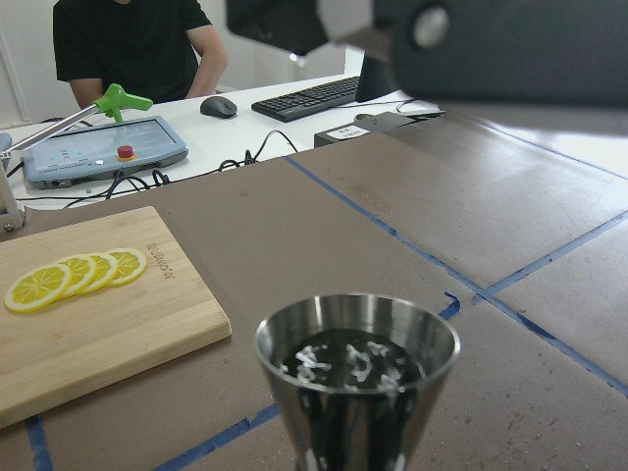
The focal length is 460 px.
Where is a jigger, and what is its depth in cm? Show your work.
Location: (343, 429)
Opposite edges: (269, 382), (443, 382)
Span in pixels = 443 - 269 = 174 px
Real span ≈ 4.1 cm
Depth = focal length × real span / span in pixels = 460 × 4.1 / 174 = 10.8 cm
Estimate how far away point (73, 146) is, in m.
0.941
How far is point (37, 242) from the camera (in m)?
0.491
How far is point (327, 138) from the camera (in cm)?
90.5
